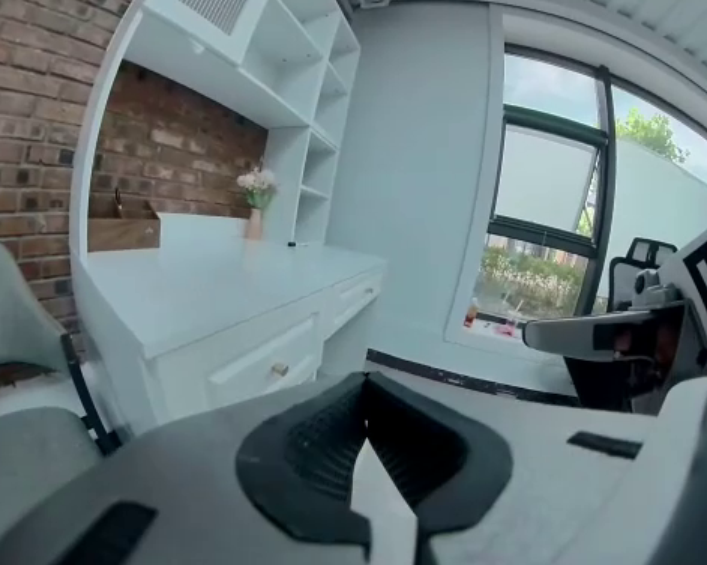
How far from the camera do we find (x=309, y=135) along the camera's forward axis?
0.826 m

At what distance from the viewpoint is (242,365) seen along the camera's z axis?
1.000 ft

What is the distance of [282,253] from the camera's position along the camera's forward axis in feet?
2.475

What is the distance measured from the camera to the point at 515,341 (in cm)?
122.4

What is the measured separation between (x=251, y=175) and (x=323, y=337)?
0.683 meters

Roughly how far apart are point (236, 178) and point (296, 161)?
29.8 cm

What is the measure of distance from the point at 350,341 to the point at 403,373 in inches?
19.84

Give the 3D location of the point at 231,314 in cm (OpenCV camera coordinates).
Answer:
(-15.9, 4.4, 27.9)

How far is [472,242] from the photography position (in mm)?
1213

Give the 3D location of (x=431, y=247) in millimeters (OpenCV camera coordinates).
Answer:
(462, -206, 1283)

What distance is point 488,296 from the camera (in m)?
1.516

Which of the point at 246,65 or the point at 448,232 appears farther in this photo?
the point at 448,232

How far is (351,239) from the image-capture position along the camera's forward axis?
1406 mm

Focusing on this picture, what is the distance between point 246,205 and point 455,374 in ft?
5.160

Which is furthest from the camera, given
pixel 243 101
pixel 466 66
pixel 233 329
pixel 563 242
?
pixel 563 242

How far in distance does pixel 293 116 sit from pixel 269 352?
2.768ft

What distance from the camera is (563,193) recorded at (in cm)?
123.3

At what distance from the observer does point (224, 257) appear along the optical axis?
0.545m

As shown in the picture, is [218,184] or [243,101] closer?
[243,101]

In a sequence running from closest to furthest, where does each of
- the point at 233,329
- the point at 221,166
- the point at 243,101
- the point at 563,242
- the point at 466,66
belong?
the point at 233,329 → the point at 243,101 → the point at 221,166 → the point at 466,66 → the point at 563,242

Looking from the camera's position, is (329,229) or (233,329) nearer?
(233,329)

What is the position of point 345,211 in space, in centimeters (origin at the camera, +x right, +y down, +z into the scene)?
(-4.9, -44.9, 138.2)

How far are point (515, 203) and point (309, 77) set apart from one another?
60.33 inches
